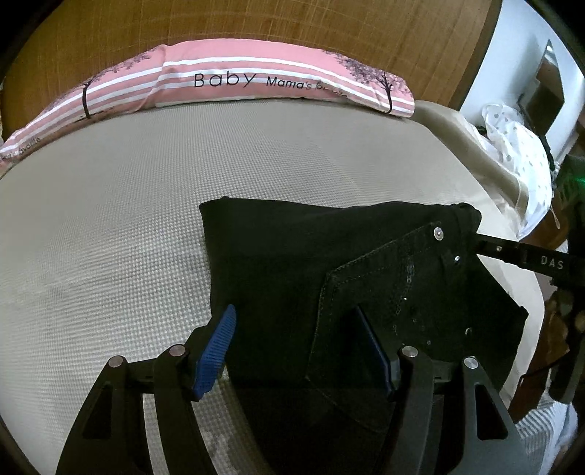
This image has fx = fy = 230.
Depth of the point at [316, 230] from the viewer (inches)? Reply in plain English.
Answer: The point at [316, 230] lies at roughly 5.0 in from the camera.
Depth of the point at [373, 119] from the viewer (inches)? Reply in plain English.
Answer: The point at [373, 119] lies at roughly 15.2 in from the camera.
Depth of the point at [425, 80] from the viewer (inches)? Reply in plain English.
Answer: The point at [425, 80] lies at roughly 18.4 in from the camera.
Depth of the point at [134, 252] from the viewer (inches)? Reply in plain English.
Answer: The point at [134, 252] lies at roughly 5.5 in from the camera.
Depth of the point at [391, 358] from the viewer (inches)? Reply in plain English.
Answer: The point at [391, 358] lies at roughly 2.7 in from the camera.
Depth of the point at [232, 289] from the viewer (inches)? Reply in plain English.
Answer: The point at [232, 289] lies at roughly 4.5 in from the camera.
